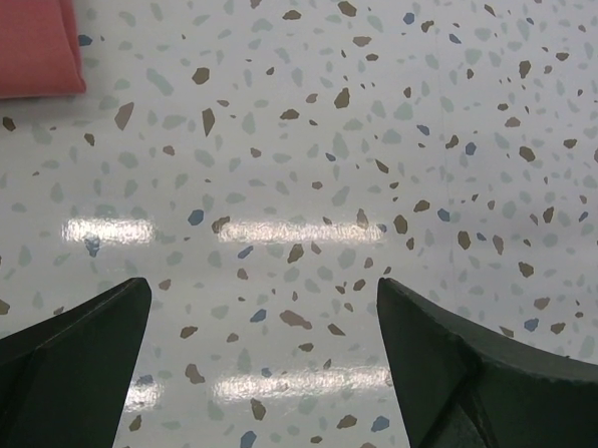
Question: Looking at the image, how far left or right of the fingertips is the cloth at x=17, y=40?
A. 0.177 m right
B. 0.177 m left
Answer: B. 0.177 m left

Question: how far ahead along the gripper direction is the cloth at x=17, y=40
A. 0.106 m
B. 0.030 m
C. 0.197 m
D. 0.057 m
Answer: C. 0.197 m

